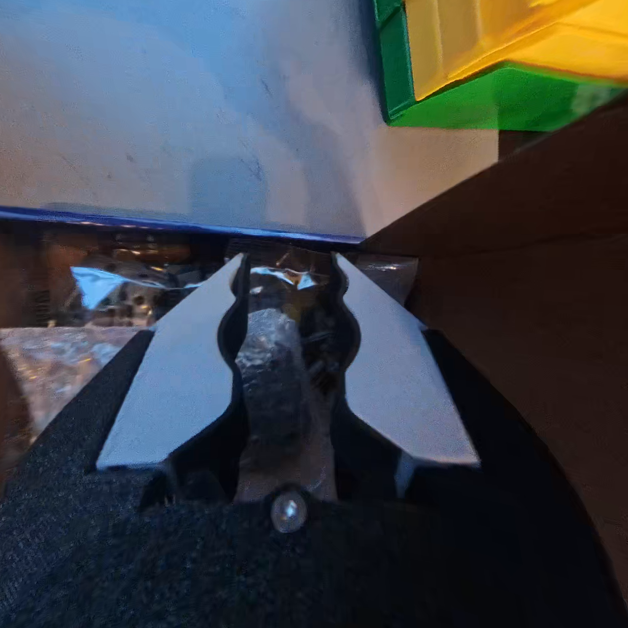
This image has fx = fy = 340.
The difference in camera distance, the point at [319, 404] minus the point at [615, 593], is 5 inches.
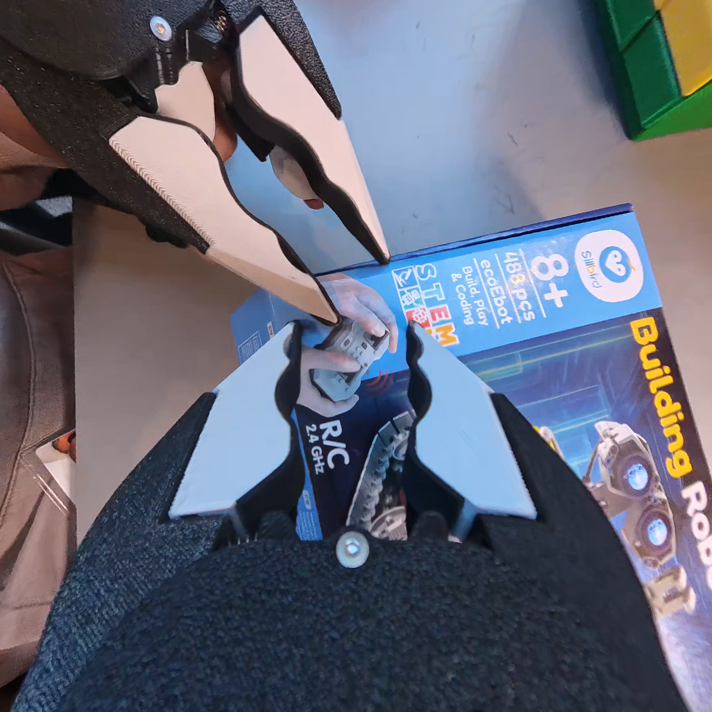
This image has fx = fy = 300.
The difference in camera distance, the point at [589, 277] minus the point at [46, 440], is -2 inches.
